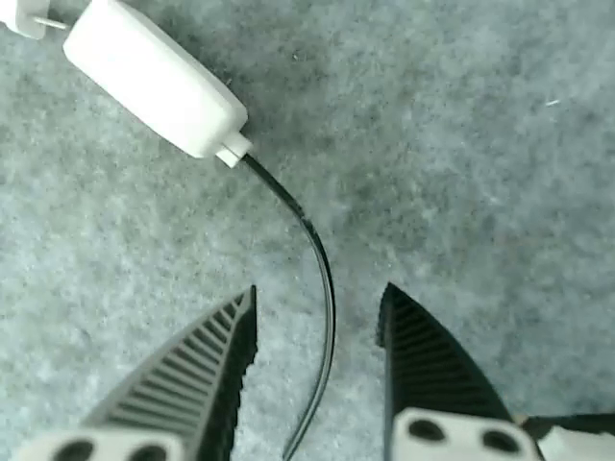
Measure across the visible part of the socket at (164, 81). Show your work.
True size ≈ 2.5 cm
Edges: (136, 116), (188, 53)
Apparent size = √((188 − 136)² + (116 − 53)²) = 82 px
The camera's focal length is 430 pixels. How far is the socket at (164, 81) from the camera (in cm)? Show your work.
Distance from the camera = focal length × true size ÷ apparent size = 430 × 2.5 ÷ 82 = 13.1 cm
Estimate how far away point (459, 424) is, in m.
0.076
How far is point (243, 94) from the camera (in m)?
0.147
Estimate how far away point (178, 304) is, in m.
0.167
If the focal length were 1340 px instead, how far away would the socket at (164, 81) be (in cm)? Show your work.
Distance from the camera = focal length × true size ÷ apparent size = 1340 × 2.5 ÷ 82 = 40.9 cm
